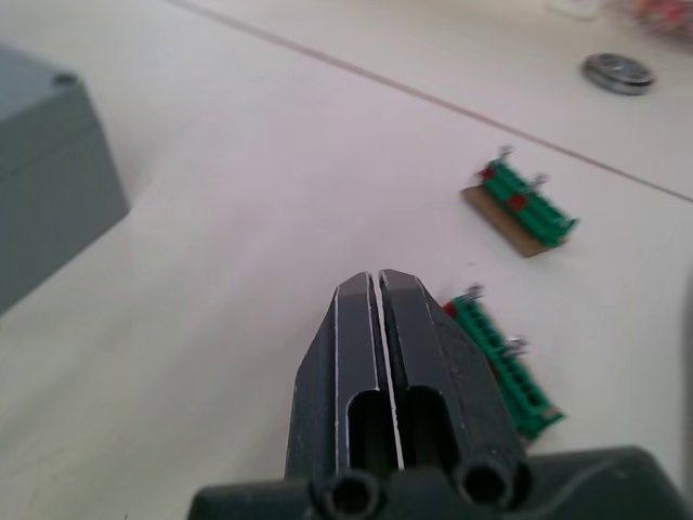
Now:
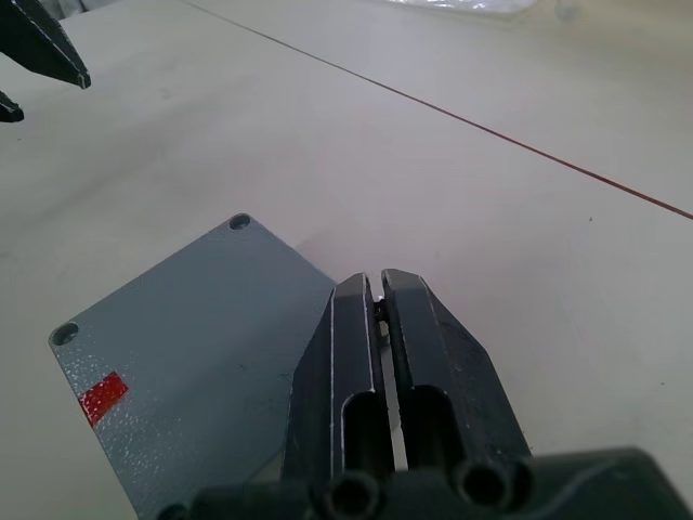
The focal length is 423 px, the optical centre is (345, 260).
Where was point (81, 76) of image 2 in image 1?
out of view
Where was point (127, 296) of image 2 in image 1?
out of view
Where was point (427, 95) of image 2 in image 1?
out of view
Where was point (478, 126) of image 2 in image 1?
out of view
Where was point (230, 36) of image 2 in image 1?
out of view
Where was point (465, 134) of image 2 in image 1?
out of view
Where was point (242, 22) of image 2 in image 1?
out of view
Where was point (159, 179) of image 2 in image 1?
out of view
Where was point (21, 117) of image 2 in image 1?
out of view
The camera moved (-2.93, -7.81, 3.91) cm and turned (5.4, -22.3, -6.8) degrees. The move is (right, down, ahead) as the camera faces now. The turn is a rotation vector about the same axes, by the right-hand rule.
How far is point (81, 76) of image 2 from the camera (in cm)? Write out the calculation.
Match in image 1: out of view, so can't triangulate
Depth ~ 15.5 cm
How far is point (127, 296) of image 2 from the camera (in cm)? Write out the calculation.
Match in image 1: out of view, so can't triangulate
Depth ~ 12.5 cm
